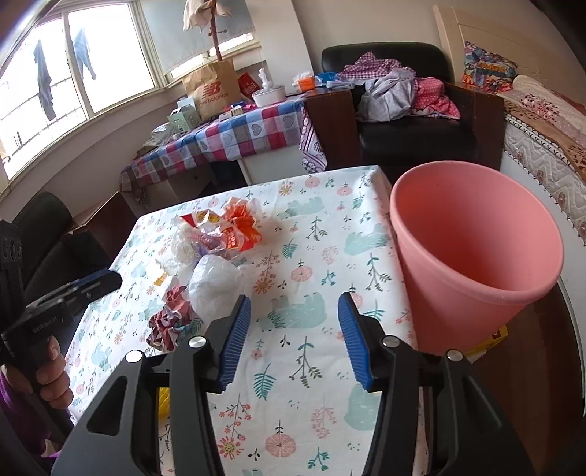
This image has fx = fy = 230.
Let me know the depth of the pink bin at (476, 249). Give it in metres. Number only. 0.272
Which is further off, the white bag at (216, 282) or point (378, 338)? white bag at (216, 282)
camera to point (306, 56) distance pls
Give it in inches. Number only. 41.7
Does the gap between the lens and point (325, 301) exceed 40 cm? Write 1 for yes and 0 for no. 0
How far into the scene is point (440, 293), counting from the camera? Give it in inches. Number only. 6.3
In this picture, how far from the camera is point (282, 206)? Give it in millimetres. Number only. 329
